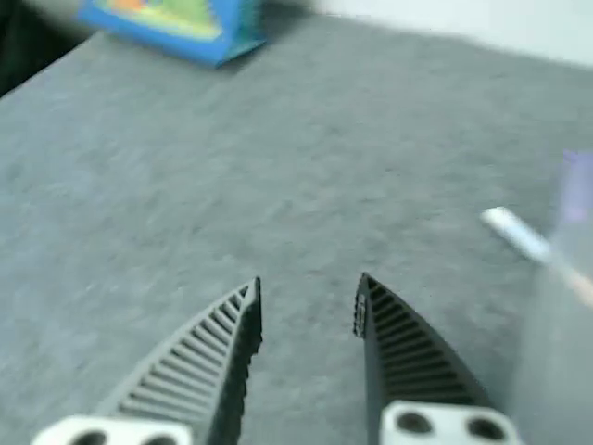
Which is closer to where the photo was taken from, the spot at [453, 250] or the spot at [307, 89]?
the spot at [453, 250]
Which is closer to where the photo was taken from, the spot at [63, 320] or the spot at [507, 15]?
the spot at [63, 320]
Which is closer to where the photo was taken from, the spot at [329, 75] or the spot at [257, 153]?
the spot at [257, 153]
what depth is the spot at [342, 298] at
260 millimetres
